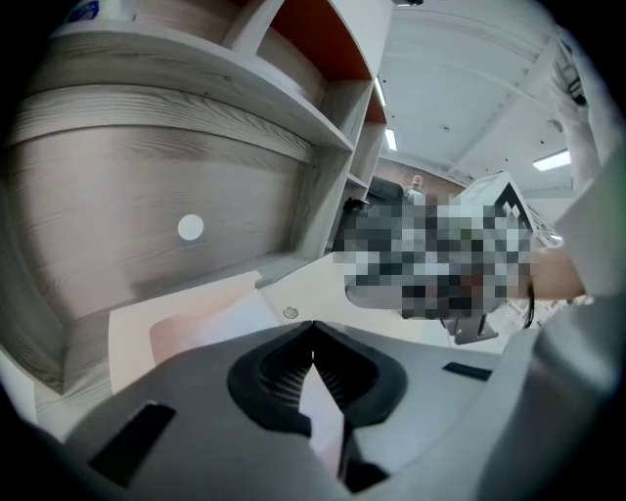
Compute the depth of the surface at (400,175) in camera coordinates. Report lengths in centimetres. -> 405.6cm
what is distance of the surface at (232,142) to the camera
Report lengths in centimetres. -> 21.3cm
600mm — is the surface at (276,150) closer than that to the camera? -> yes
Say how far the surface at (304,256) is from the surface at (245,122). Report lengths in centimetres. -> 38.4cm
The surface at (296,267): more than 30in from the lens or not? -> no
